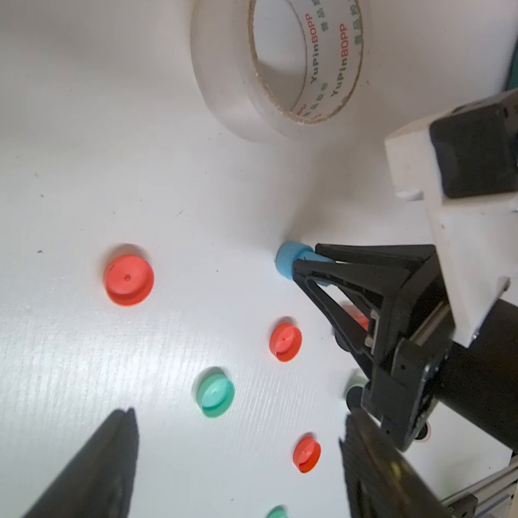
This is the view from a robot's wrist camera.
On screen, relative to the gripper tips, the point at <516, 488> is lower.
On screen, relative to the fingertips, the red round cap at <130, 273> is higher.
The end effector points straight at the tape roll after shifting 2.5 cm right and 8.2 cm up.
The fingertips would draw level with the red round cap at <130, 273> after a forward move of 10.4 cm.
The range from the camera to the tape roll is 22.7 cm.
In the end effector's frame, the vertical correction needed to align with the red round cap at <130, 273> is 2.3 cm down.
